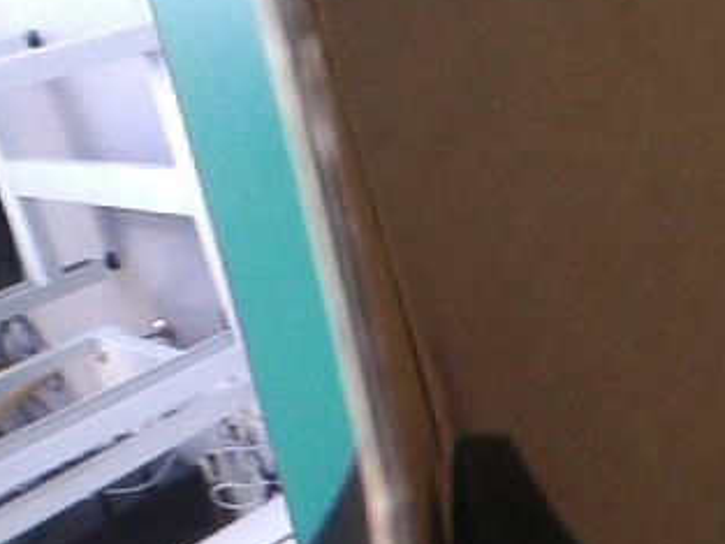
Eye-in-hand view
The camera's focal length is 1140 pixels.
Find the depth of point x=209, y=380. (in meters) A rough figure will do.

It's roughly 2.28 meters from the lens.

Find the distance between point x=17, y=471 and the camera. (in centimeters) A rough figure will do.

It's about 197 centimeters away.

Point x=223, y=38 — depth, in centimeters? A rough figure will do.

It's roughly 50 centimeters from the lens.

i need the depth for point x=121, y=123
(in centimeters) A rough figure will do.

Close to 263 centimeters.

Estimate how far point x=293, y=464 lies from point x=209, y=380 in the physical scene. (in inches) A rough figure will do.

About 67 inches.

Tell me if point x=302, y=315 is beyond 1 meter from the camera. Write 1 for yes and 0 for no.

0

